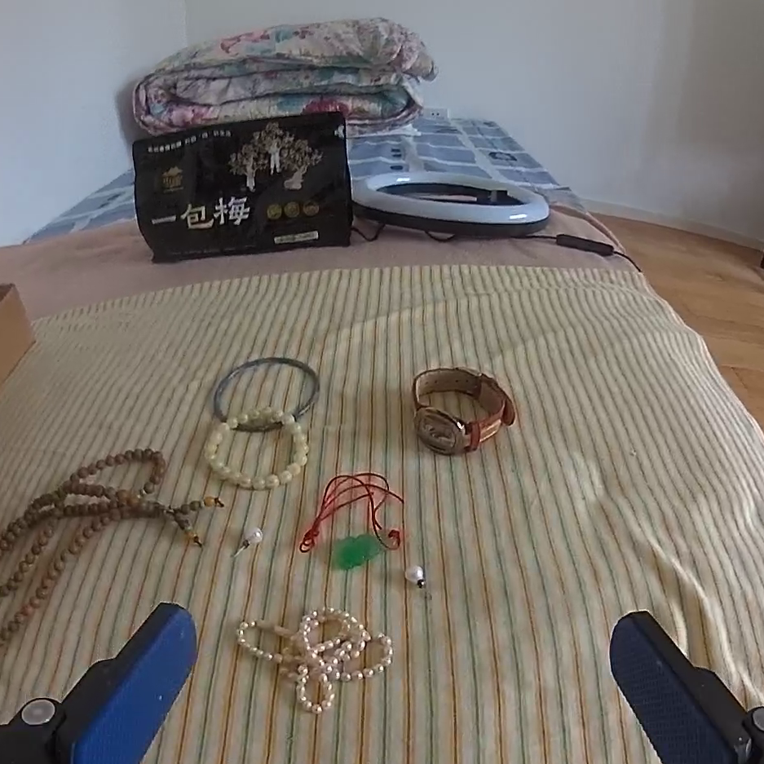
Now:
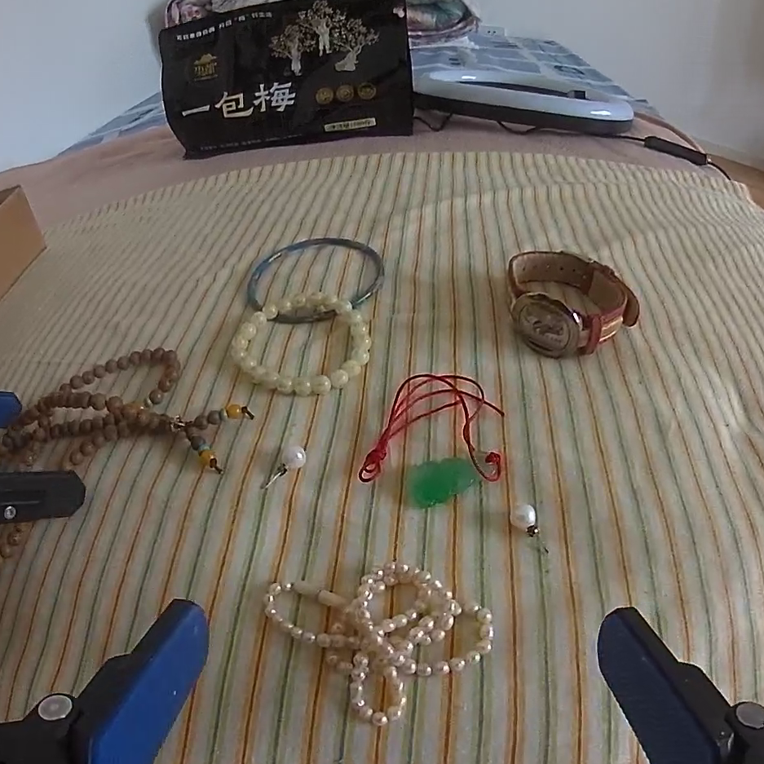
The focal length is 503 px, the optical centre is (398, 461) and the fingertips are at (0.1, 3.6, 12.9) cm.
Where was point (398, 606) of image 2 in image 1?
[327, 635]
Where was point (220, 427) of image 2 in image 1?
[199, 513]
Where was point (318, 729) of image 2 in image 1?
[275, 717]
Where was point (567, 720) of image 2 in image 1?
[446, 710]
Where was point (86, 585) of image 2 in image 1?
[102, 628]
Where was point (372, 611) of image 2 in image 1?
[309, 638]
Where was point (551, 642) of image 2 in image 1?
[433, 658]
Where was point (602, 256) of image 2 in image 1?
[495, 364]
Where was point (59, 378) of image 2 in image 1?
[66, 468]
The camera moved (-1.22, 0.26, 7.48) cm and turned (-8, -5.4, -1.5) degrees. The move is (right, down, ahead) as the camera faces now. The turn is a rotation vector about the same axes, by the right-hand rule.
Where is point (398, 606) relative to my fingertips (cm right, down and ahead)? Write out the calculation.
Match in image 1: (327, 635)
Lens distortion: too large to triangulate
Depth ~ 14.7 cm
Right of the camera ~ 0.0 cm
Down from the camera ~ 4.4 cm
From the fingertips = (right, down, depth) - fingertips = (0.0, 4.4, 14.7) - (0.1, 3.6, 12.9) = (-0.1, 0.8, 1.8) cm
If I closed now, would that point be between the fingertips? no
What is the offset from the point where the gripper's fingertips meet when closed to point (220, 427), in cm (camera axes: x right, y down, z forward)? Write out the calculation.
Match in image 1: (199, 513)
Lens distortion: too large to triangulate
Depth ~ 19.0 cm
Right of the camera ~ -7.0 cm
Down from the camera ~ -1.4 cm
From the fingertips = (right, down, depth) - fingertips = (-7.0, -1.4, 19.0) - (0.1, 3.6, 12.9) = (-7.1, -5.0, 6.1) cm
If I closed now, would that point be between the fingertips? no
